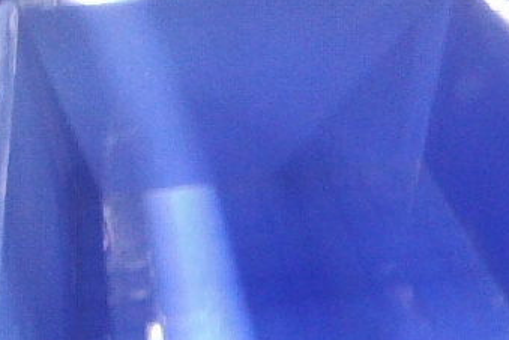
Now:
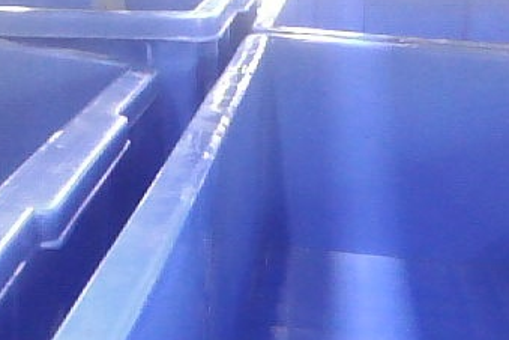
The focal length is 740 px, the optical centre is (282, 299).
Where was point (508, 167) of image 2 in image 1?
[291, 86]
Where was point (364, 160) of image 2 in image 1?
[152, 105]
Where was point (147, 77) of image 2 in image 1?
out of view
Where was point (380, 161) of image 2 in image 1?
[169, 104]
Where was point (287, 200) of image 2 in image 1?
[87, 157]
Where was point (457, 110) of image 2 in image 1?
[231, 43]
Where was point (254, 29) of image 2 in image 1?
out of view
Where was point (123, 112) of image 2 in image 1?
out of view
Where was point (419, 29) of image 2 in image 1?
out of view
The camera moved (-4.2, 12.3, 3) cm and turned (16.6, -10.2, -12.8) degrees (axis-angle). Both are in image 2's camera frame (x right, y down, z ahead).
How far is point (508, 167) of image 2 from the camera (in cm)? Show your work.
Match in image 1: (291, 86)
Lens distortion: small
Without the rotation = (291, 86) rotated by (-16.6, 10.2, 12.8) degrees = (444, 324)
Parallax in y = 324 - 167 = 157 px
Pixels from centre = 324 - 299 = 25 px
Depth = (focal length × move down - pixels from centre × move ahead) / parallax = (740 × 12.3 - 25 × 3) / 157 = (9102 - 75) / 157 = 9027 / 157 = 57.5 cm
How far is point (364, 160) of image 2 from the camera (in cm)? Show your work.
Match in image 1: (152, 105)
Lens distortion: small
Without the rotation = (152, 105) rotated by (-16.6, 10.2, 12.8) degrees = (308, 315)
Parallax in y = 315 - 160 = 155 px
Pixels from centre = 315 - 299 = 16 px
Depth = (focal length × move down - pixels from centre × move ahead) / parallax = (740 × 12.3 - 16 × 3) / 155 = (9102 - 48) / 155 = 9054 / 155 = 58.4 cm
